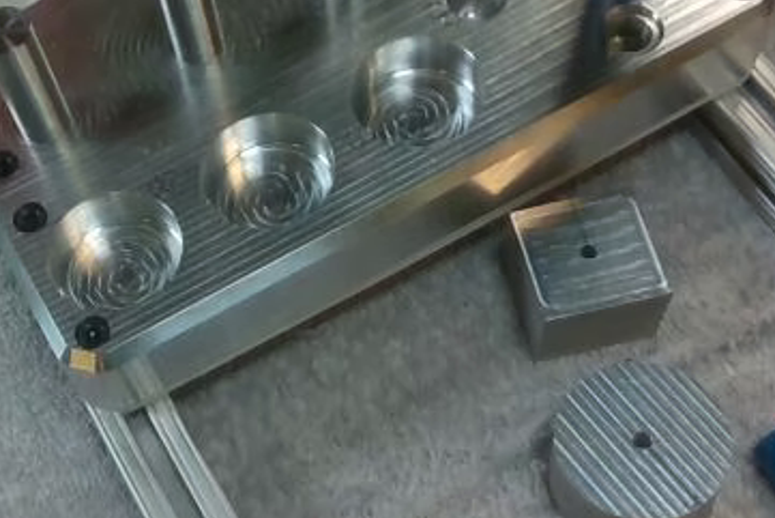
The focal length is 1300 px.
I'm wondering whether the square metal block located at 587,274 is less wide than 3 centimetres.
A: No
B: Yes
A
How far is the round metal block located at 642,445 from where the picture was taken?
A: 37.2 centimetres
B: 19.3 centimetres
A
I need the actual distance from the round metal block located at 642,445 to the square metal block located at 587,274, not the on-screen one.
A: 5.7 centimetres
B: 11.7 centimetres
A
